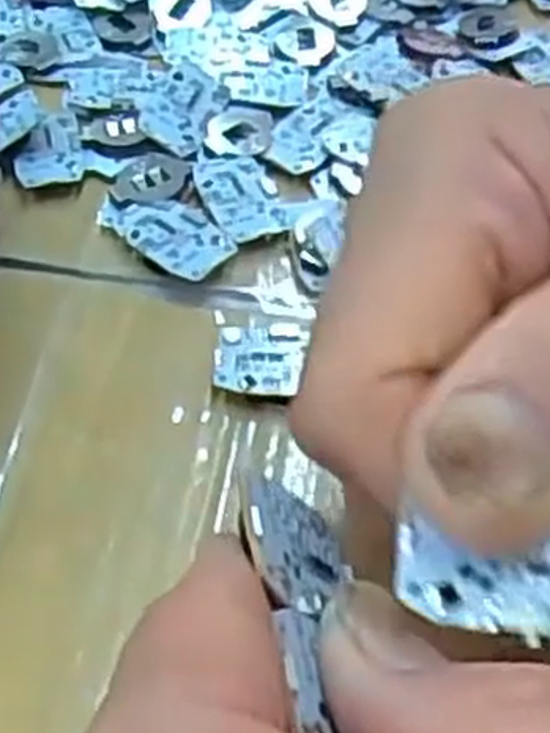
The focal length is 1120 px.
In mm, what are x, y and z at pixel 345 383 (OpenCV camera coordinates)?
(9, 2, 155)

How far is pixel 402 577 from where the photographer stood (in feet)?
0.474

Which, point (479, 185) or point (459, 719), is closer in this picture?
point (459, 719)

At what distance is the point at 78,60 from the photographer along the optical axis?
309 mm

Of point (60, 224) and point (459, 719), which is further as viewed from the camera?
point (60, 224)

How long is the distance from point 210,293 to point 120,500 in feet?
0.188

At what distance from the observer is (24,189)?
0.915 ft

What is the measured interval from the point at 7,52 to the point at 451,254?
0.198 metres

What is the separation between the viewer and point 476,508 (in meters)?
0.139

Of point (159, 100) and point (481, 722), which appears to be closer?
point (481, 722)

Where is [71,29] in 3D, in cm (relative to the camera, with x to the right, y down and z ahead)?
(-6.0, -10.0, 31.8)

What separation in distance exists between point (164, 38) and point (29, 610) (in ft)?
0.574

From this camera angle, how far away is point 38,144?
28.5 cm

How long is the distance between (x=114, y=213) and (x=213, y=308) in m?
0.037

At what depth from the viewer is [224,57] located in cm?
31.0

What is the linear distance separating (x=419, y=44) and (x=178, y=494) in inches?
6.40

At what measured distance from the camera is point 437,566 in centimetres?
14.5

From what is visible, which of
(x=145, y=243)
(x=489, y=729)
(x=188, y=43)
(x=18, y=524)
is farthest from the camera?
(x=188, y=43)

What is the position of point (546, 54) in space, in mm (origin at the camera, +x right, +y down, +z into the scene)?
(78, -90, 320)

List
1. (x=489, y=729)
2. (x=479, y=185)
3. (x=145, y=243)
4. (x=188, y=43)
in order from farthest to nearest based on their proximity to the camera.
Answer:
(x=188, y=43) → (x=145, y=243) → (x=479, y=185) → (x=489, y=729)

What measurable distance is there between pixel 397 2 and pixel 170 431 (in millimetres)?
166

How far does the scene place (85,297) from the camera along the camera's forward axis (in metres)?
0.264

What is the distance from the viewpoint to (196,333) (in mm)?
255
